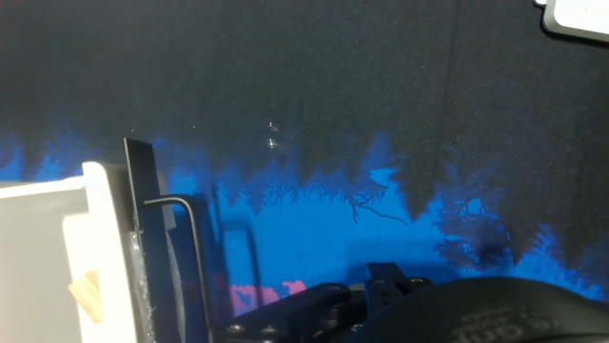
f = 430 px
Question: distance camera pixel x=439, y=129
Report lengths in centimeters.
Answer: 40.1 centimeters

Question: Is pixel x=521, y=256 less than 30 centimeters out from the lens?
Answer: Nope

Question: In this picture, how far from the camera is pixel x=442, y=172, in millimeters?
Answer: 400 millimeters

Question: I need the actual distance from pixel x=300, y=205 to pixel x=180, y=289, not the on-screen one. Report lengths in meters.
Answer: 0.156 meters

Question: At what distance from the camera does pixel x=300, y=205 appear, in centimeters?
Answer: 40.1 centimeters

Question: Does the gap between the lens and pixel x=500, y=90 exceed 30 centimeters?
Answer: Yep

